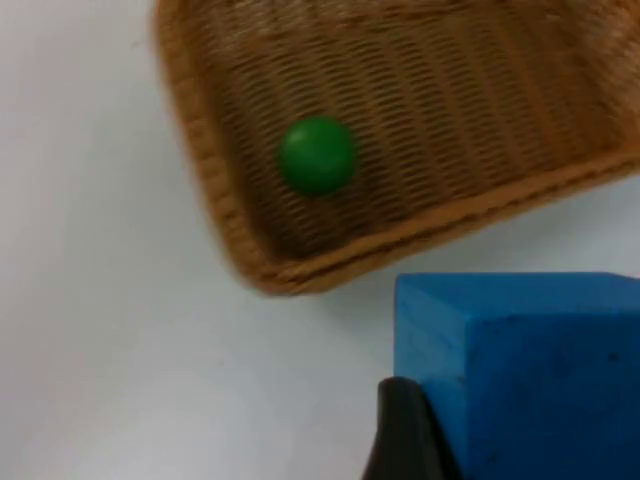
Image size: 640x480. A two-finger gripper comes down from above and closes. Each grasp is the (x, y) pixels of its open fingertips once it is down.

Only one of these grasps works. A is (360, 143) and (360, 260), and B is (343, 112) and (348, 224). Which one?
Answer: B

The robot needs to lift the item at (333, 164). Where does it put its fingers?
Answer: [[261, 153], [369, 182]]

